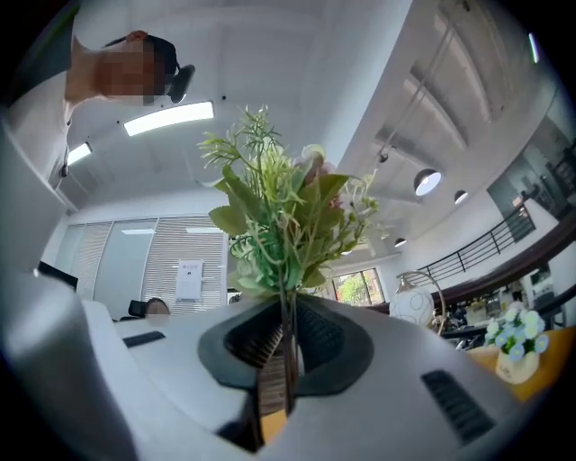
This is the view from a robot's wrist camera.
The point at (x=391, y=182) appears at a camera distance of 326 cm.
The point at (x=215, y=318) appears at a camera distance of 6 cm.
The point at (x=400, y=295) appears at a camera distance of 27 cm.
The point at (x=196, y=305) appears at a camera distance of 118 cm.
